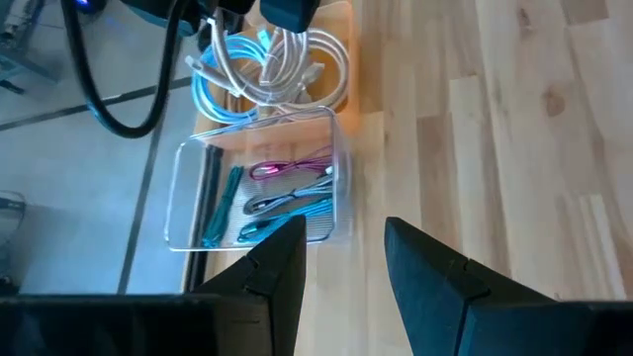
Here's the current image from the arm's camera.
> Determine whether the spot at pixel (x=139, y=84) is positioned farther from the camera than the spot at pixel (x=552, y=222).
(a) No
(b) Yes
b
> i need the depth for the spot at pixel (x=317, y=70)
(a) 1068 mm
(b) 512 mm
b
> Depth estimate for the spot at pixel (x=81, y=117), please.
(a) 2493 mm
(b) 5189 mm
a
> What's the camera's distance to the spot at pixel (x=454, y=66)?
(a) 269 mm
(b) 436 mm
b
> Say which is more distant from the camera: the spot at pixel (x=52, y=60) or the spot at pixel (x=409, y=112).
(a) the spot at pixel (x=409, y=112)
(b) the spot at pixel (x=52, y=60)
b
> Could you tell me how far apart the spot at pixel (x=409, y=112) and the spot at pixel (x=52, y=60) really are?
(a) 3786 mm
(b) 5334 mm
a
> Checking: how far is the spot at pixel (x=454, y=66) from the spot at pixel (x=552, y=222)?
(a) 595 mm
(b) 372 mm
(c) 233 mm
c
